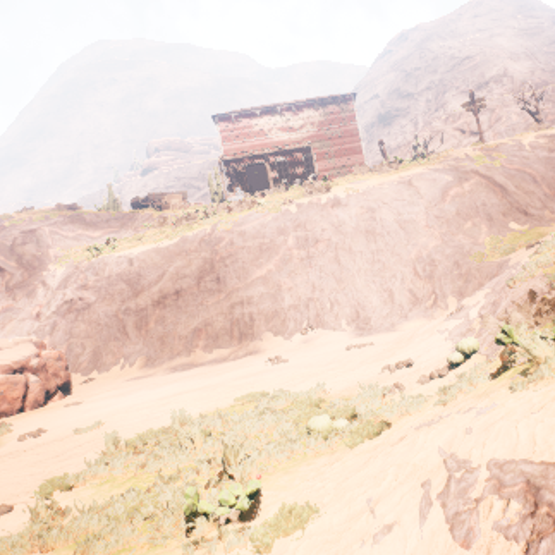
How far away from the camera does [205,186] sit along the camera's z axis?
6977cm

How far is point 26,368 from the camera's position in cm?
1653

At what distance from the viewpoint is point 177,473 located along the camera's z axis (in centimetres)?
726

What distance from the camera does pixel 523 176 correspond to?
69.3ft

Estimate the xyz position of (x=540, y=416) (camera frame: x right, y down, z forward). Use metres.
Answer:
(1.96, 1.02, 4.03)

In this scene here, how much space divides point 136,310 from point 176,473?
15.0 m

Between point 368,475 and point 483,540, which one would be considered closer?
point 483,540

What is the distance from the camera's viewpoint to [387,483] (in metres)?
4.77

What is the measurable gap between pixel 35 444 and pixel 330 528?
324 inches

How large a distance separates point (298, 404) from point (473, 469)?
5350 mm

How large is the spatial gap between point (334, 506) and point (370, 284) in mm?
14706

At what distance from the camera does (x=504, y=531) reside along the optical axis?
3282 mm

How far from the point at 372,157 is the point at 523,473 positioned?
6416 cm

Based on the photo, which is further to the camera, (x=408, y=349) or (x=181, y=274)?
(x=181, y=274)

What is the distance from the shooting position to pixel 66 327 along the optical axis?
2251 centimetres

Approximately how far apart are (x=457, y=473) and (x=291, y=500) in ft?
6.58

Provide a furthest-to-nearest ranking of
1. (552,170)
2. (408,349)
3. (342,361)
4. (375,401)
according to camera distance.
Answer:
1. (552,170)
2. (342,361)
3. (408,349)
4. (375,401)

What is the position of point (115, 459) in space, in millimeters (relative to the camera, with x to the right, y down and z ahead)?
(-2188, 2473, 8295)

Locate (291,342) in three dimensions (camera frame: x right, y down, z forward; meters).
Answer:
(0.53, 2.01, 18.05)

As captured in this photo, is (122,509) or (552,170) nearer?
(122,509)

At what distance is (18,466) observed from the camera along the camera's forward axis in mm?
9763

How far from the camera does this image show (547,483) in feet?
10.8

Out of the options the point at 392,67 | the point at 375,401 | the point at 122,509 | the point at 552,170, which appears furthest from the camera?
the point at 392,67
